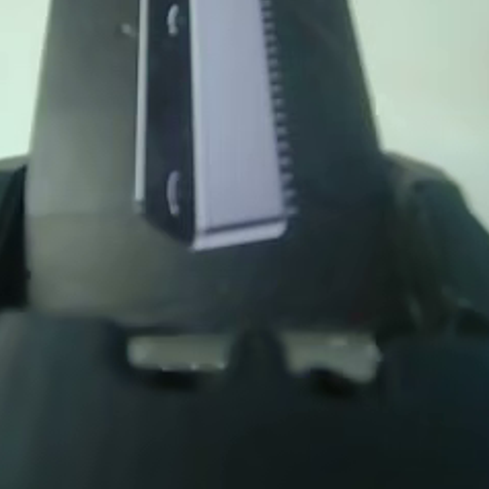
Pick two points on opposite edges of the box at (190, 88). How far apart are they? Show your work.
Physical size ≈ 5.5 cm
Opposite edges: (39, 91), (364, 86)
Size in the image = √((364 − 39)² + (91 − 86)²) = 325 px
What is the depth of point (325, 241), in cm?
9.1
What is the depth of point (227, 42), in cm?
10.7
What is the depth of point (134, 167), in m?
0.10
